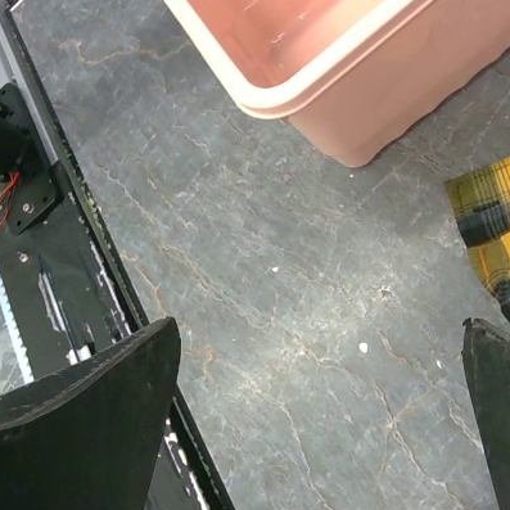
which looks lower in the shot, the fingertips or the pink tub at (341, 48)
the fingertips

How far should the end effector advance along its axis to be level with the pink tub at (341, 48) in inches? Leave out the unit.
6.6

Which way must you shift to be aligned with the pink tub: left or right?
right

